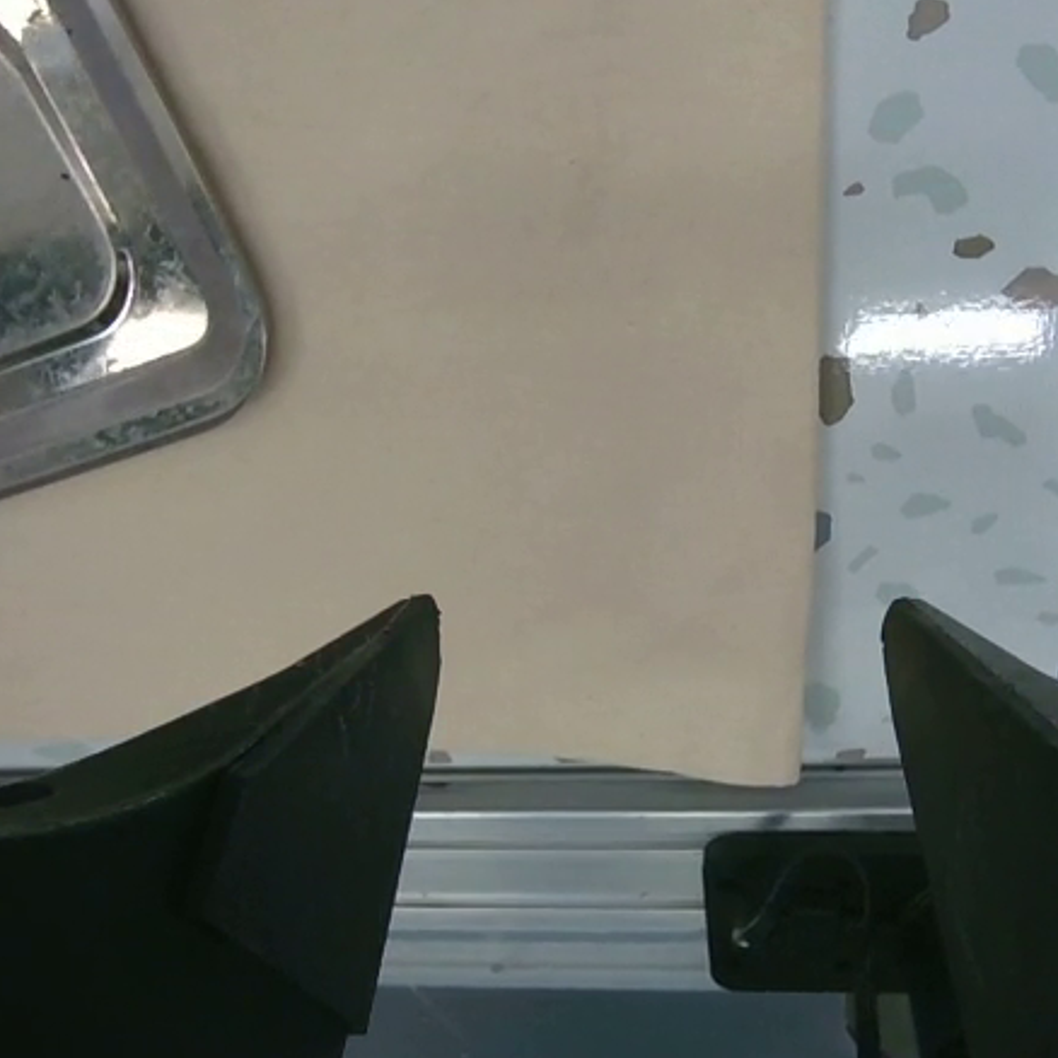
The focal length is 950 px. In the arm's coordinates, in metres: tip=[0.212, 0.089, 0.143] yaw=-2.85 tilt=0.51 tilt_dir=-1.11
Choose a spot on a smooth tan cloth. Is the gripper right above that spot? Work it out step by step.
Smooth tan cloth: at (513, 148)
Spot straight below the gripper: (706, 401)
Error right in the image ~ -0.052 m
Error up in the image ~ 0.068 m
Image right, in the arm's axes = (cos(yaw), sin(yaw)) = (cos(-2.85), sin(-2.85)) = (-0.958, -0.287)
Image up, in the arm's axes = (-sin(yaw), cos(yaw)) = (0.287, -0.958)
Move = error right * image right + error up * image up = -0.052 * (-0.958, -0.287) + 0.068 * (0.287, -0.958) = (0.069, -0.050) m
Goal = tip + move = (0.212, 0.089) + (0.069, -0.050) = (0.281, 0.039) m
Length of the move = sqrt(0.069**2 + (-0.050)**2) = 0.085 m
Lined up (within 0.02 m)? 0.085 >= 0.02, so no
